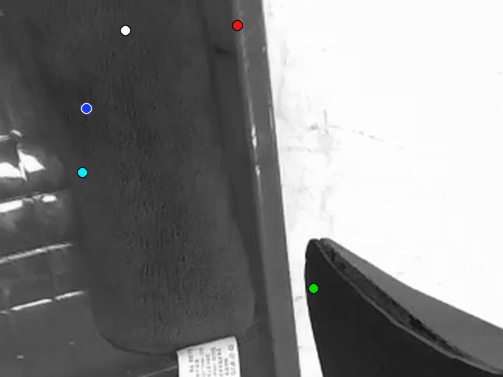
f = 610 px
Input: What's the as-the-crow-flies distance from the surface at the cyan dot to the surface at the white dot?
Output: approx. 2.2 in
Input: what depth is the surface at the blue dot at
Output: approx. 8.4 in
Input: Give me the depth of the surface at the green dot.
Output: approx. 5.9 in
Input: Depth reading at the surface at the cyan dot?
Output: approx. 8.9 in
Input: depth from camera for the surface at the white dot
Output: approx. 8.2 in
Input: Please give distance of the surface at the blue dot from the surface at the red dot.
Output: approx. 2.4 in
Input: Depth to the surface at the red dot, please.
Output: approx. 8.2 in
